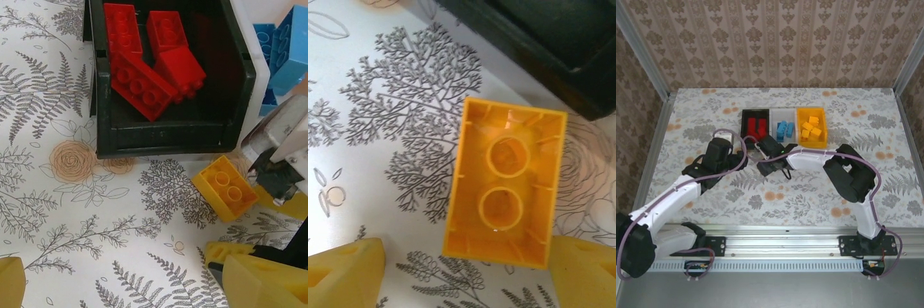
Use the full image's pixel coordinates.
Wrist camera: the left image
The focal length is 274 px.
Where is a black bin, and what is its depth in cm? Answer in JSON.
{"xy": [172, 134], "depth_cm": 21.9}
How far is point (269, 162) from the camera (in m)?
0.136
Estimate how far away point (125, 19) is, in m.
0.273
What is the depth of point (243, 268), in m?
0.079
